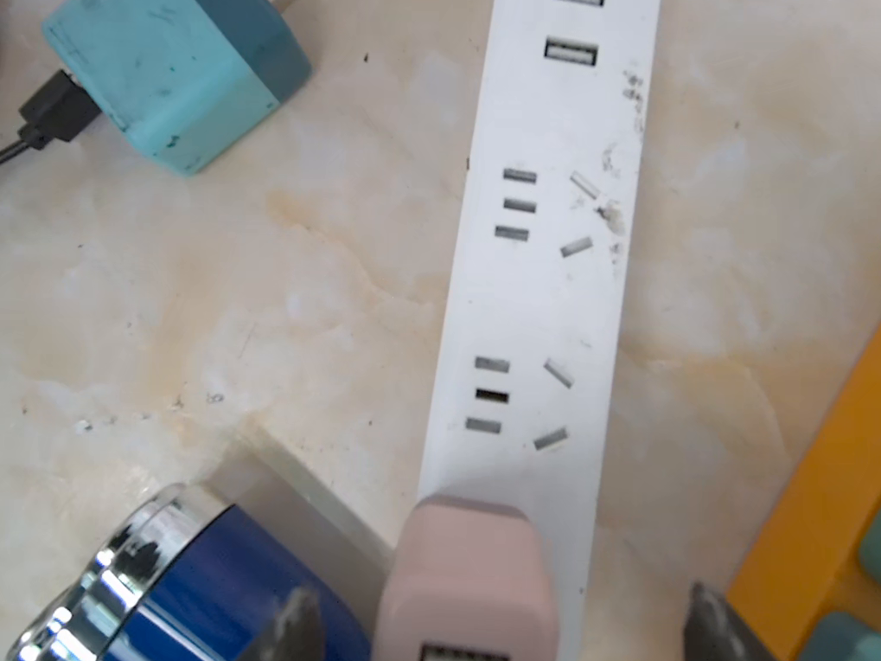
> A hand sweeping in sideways from the right side of the frame would come level with which one first, the pink adapter at <457, 566> or the blue shaver at <194, 591>?
the pink adapter
> Suppose the blue shaver at <194, 591> gets nudged to the right in the picture; would it end up more centred?
yes
